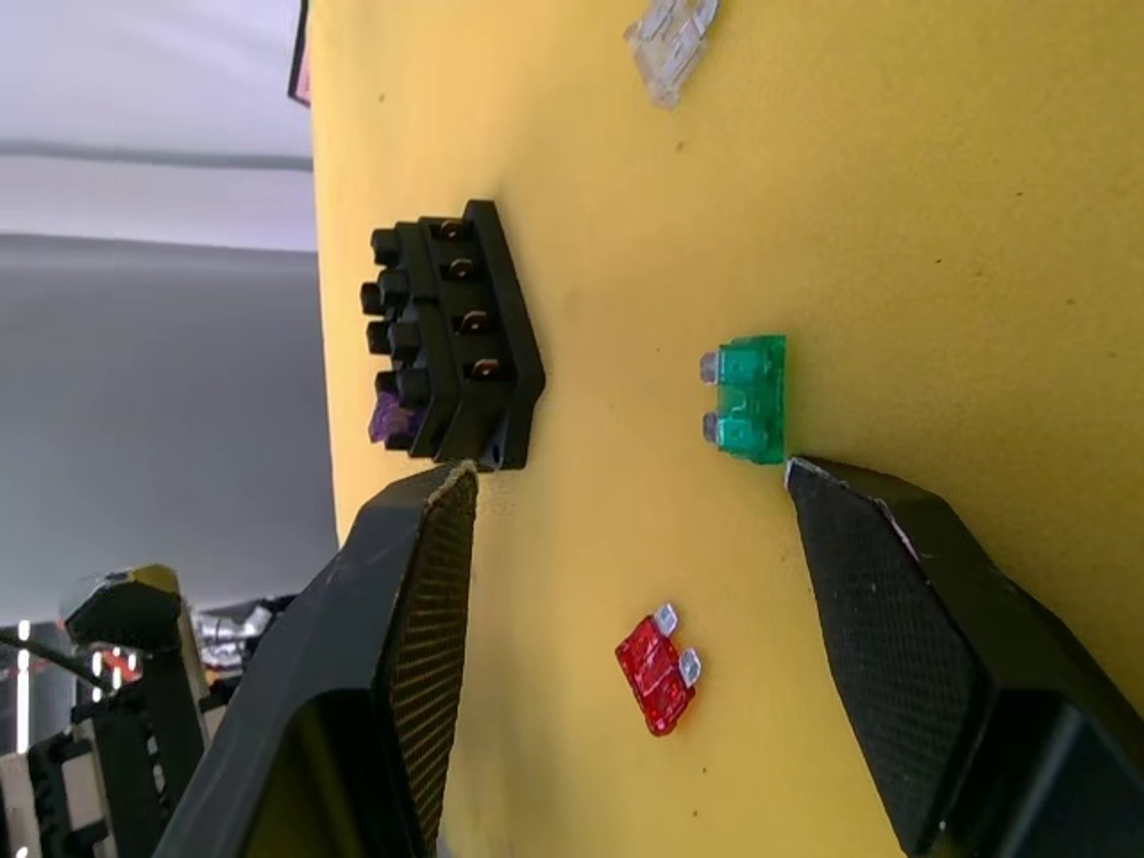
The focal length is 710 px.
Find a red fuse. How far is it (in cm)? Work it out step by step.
Location: (662, 674)
Edge pixels: (641, 623), (682, 712)
Size in pixels = √((682 − 641)² + (712 − 623)²) = 98 px
Physical size ≈ 1.8 cm
Depth = focal length × physical size / size in pixels = 710 × 1.8 / 98 = 13.0 cm
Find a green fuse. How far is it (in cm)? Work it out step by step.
Location: (748, 367)
Edge pixels: (743, 338), (743, 456)
Size in pixels = 456 − 338 = 118 px
Physical size ≈ 1.8 cm
Depth = focal length × physical size / size in pixels = 710 × 1.8 / 118 = 10.8 cm
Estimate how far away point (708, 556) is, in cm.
12.0
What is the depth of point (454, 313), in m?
0.184
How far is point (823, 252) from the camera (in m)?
0.098
